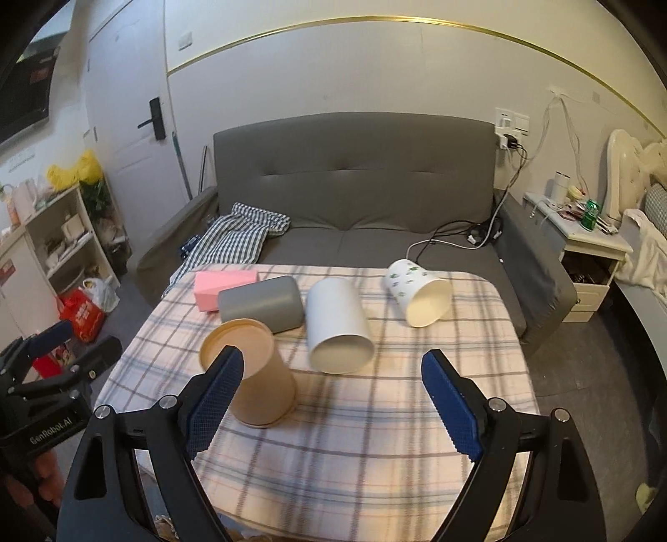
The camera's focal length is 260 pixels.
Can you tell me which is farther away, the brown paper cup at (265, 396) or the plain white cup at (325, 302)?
the plain white cup
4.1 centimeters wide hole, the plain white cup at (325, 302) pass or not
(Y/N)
N
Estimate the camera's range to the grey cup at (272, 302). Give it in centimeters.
30.2 centimeters
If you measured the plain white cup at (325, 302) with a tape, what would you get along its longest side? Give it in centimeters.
11.4 centimeters
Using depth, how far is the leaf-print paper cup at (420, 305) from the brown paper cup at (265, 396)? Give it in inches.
8.9 inches
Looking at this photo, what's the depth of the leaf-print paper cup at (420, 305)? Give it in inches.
13.0 inches
